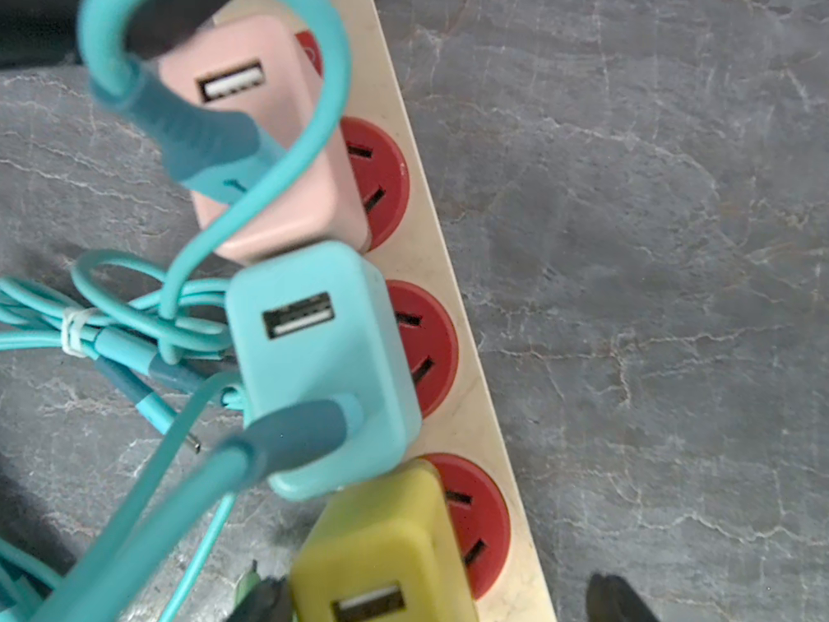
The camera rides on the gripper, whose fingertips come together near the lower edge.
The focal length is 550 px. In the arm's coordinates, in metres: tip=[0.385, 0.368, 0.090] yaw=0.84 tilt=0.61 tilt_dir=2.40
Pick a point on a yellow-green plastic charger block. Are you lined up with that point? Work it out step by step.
Yellow-green plastic charger block: at (386, 568)
Spot straight below the gripper: (443, 604)
Gap right in the picture ≈ -0.009 m
Gap up in the picture ≈ 0.008 m
Picture right, in the arm's axes = (cos(yaw), sin(yaw)) = (cos(0.84), sin(0.84)) = (0.667, 0.745)
Picture up, in the arm's axes = (-sin(yaw), cos(yaw)) = (-0.745, 0.667)
Move = gap right × picture right + gap up × picture up = -0.009 × (0.667, 0.745) + 0.008 × (-0.745, 0.667) = (-0.012, -0.001) m
New position = tip + move = (0.385, 0.368) + (-0.012, -0.001) = (0.373, 0.367) m
Length of the move = √((-0.012)² + (-0.001)²) = 0.012 m
Lined up (within 0.02 m)? 0.012 < 0.02, so yes
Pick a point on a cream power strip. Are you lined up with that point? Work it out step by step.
Cream power strip: at (472, 412)
Spot straight below the gripper: (443, 604)
Gap right in the picture ≈ 0.008 m
Gap up in the picture ≈ 0.027 m
Picture right, in the arm's axes = (cos(yaw), sin(yaw)) = (cos(0.84), sin(0.84)) = (0.667, 0.745)
Picture up, in the arm's axes = (-sin(yaw), cos(yaw)) = (-0.745, 0.667)
Move = gap right × picture right + gap up × picture up = 0.008 × (0.667, 0.745) + 0.027 × (-0.745, 0.667) = (-0.015, 0.024) m
New position = tip + move = (0.385, 0.368) + (-0.015, 0.024) = (0.370, 0.392) m
Length of the move = √((-0.015)² + 0.024²) = 0.028 m
Lined up (within 0.02 m)? 0.028 ≥ 0.02, so no
